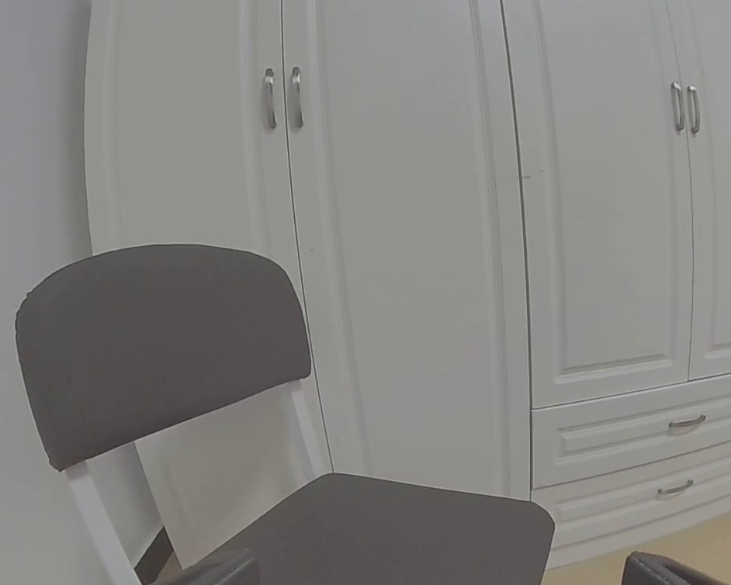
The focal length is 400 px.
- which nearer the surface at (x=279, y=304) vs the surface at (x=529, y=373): surface at (x=279, y=304)
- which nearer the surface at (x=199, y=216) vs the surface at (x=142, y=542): surface at (x=199, y=216)
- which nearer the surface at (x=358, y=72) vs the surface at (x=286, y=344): surface at (x=286, y=344)
